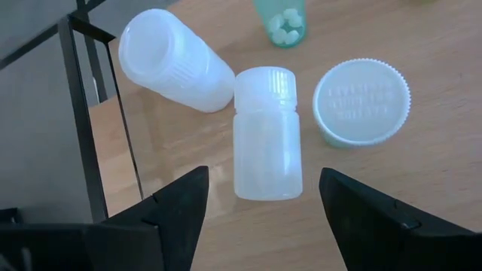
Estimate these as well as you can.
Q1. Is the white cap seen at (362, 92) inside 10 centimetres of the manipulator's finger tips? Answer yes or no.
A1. Yes.

